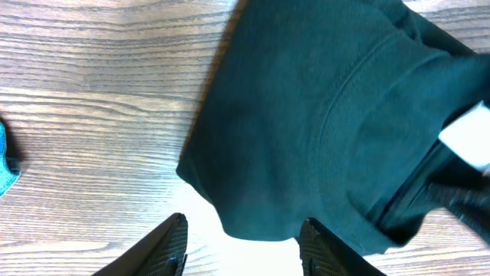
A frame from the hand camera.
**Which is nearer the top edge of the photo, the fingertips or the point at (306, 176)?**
The point at (306, 176) is closer to the top edge than the fingertips.

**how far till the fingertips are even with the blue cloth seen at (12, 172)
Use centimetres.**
9.5 cm or so.

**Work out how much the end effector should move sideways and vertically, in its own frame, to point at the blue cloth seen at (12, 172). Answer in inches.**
The gripper should go 7.4 in left and 1.6 in down.

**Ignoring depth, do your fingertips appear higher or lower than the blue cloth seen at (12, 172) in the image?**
In the image, the fingertips appear lower than the blue cloth seen at (12, 172).

